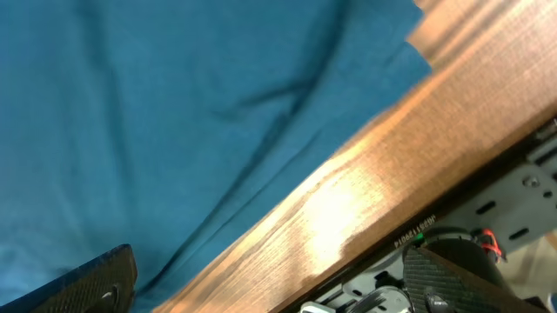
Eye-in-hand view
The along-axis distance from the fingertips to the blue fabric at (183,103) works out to 16.8cm.
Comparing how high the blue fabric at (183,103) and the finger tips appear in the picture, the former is higher.
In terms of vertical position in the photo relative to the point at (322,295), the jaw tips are further up.
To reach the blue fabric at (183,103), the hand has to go left.
